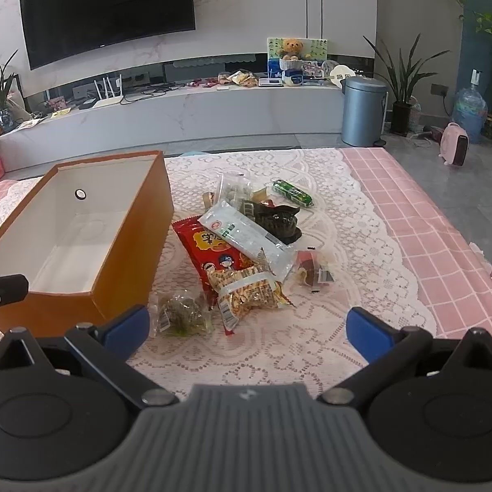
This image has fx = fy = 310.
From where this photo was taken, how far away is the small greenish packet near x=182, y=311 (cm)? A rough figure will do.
32 cm
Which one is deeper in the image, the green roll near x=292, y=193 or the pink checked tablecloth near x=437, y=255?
the green roll
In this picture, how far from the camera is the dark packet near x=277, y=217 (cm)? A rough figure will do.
42 cm
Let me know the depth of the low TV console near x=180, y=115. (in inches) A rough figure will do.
68 in
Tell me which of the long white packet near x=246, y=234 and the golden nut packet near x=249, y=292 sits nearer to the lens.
the golden nut packet
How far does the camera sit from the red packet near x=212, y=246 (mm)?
398 mm
